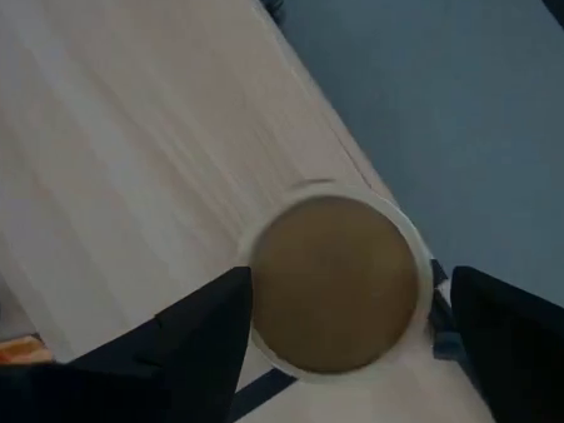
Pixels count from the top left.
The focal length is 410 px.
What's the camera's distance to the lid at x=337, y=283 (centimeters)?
11.5 centimeters
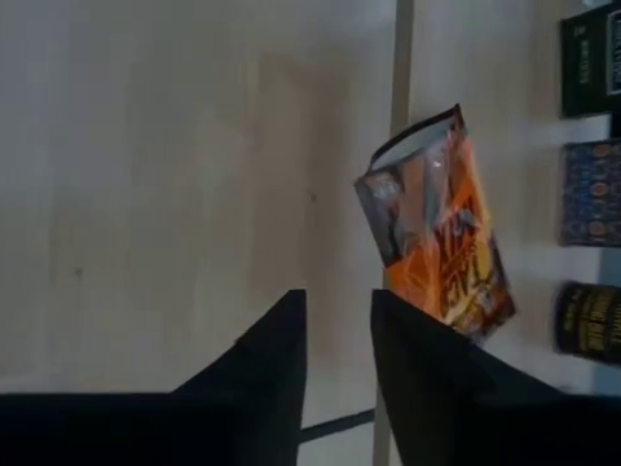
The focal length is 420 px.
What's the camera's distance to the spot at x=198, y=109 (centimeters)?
28.1 centimeters
